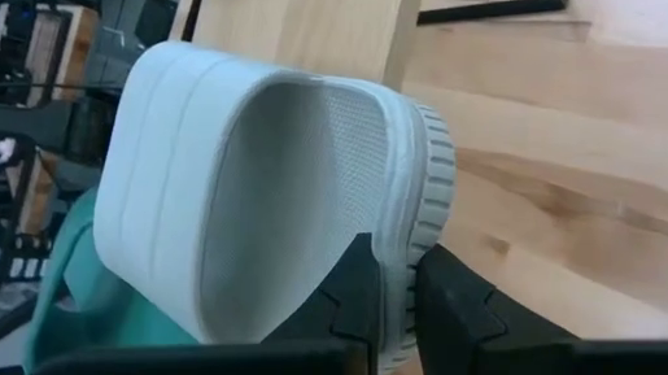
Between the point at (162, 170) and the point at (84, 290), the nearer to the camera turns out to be the point at (162, 170).
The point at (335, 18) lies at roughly 186 mm from the camera.
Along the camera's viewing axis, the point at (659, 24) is 218 mm out.
